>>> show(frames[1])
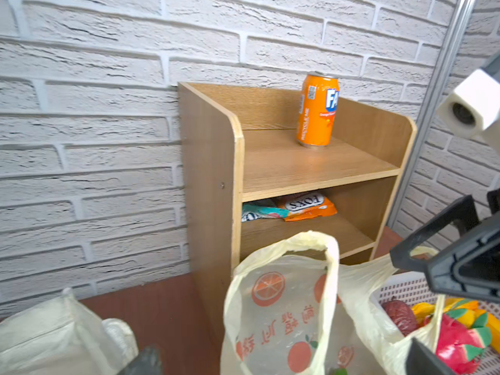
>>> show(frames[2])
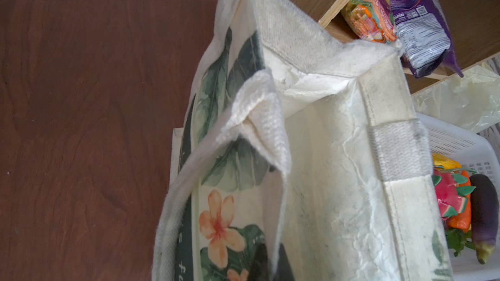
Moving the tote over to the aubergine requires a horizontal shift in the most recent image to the right.
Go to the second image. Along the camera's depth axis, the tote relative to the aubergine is closer.
